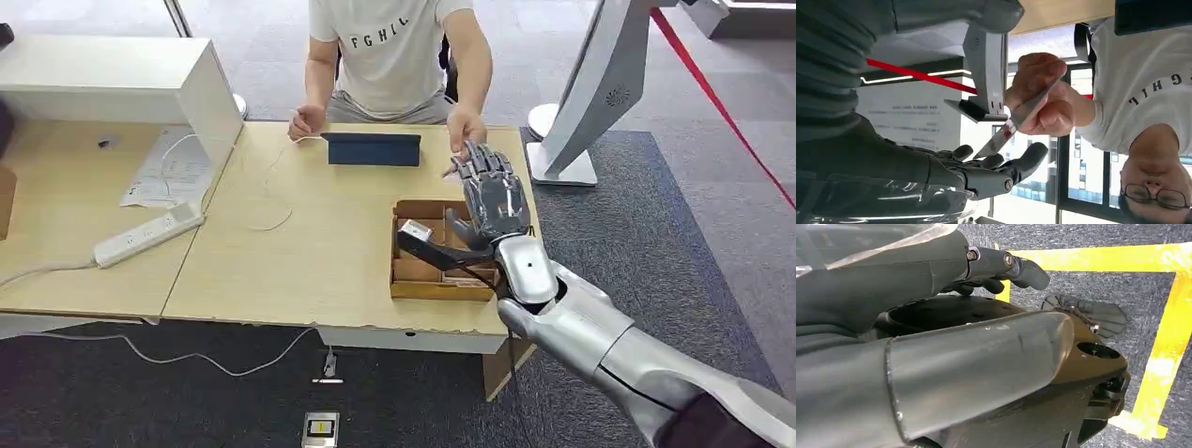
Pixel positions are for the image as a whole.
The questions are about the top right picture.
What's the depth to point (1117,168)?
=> 2.96 m.
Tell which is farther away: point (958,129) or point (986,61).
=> Point (958,129).
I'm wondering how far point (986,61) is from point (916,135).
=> 2.99 m.
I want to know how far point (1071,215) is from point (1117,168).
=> 1.03 m.
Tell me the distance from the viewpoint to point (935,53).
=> 3.43 m.
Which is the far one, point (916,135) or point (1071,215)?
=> Point (916,135).
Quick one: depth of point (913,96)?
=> 4.01 m.
